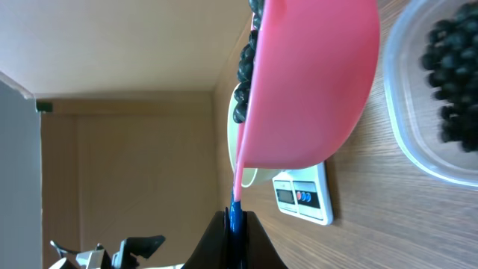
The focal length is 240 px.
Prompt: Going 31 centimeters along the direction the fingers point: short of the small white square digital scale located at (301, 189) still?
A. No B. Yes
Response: A

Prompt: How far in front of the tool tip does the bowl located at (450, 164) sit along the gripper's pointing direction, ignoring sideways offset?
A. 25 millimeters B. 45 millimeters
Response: B

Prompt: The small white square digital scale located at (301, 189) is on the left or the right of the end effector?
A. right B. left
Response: A

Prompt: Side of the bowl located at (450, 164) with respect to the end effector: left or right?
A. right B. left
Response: A

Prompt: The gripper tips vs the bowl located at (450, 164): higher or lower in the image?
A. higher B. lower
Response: B

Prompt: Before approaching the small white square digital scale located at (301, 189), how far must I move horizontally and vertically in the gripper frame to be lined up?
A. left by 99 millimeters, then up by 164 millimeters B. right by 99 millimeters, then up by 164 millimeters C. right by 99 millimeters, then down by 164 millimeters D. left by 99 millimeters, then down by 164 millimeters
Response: C

